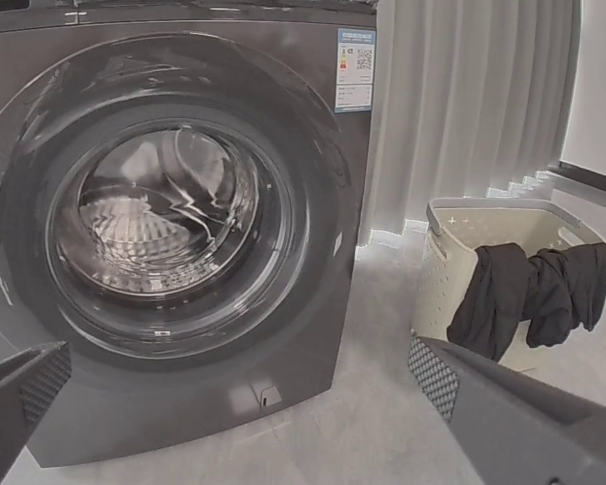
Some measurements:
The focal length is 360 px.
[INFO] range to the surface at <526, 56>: 57.8 inches
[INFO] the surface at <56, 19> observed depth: 9.5 inches
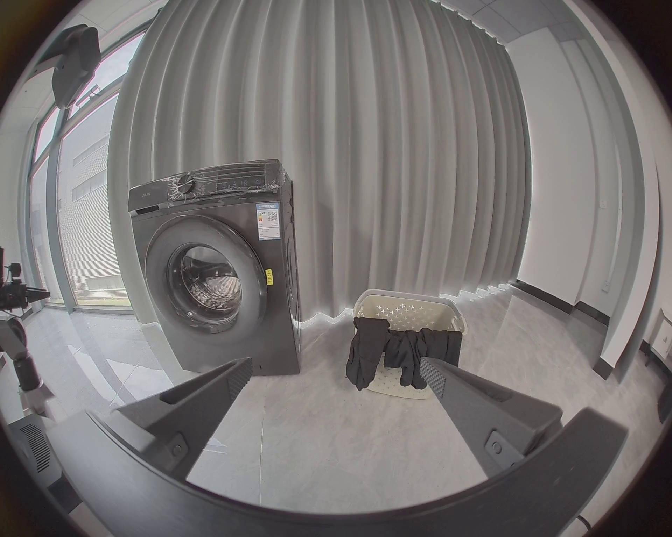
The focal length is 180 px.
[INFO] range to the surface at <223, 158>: 30.7 inches
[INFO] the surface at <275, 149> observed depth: 33.0 inches
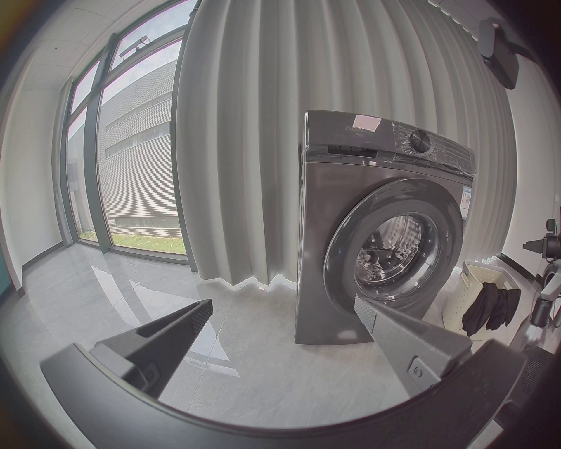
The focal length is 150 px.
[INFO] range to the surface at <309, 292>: 17.6 inches
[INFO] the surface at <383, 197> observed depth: 11.9 inches
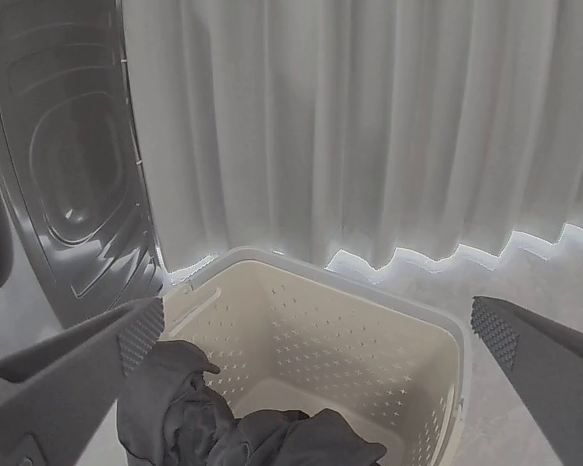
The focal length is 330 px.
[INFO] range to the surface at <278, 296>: 22.8 inches
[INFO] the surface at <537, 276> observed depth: 35.6 inches
